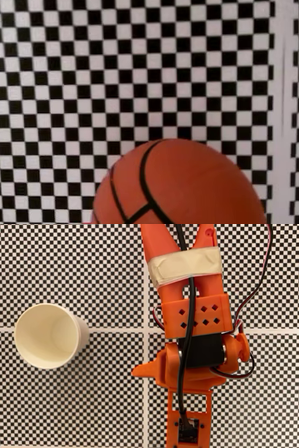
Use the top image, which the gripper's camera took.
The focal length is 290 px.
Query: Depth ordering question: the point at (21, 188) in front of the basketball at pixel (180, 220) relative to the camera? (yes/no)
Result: no
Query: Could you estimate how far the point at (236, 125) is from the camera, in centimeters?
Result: 13.2 cm
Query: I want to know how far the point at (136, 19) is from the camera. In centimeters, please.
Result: 12.4 cm
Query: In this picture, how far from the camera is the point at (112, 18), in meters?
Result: 0.124 m
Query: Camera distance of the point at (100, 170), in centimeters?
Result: 13.5 cm
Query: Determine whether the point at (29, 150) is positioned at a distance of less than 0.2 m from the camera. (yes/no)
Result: yes
